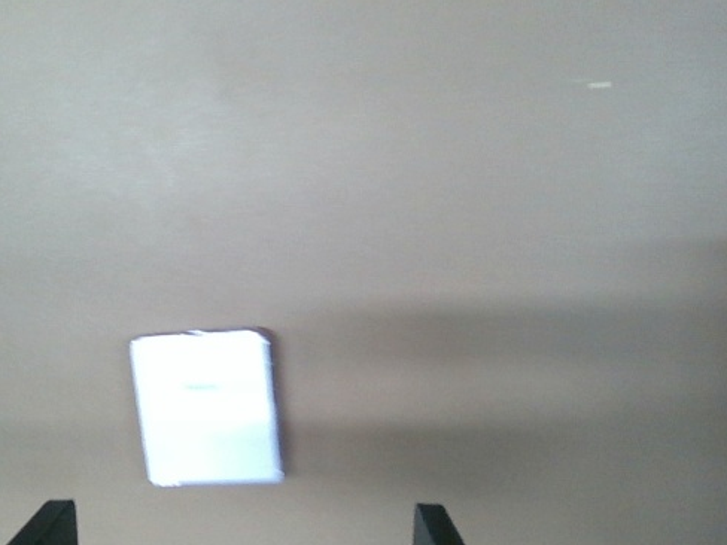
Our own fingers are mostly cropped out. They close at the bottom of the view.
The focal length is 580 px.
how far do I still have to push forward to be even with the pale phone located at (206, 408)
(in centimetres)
16.5
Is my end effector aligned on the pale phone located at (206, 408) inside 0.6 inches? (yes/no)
no
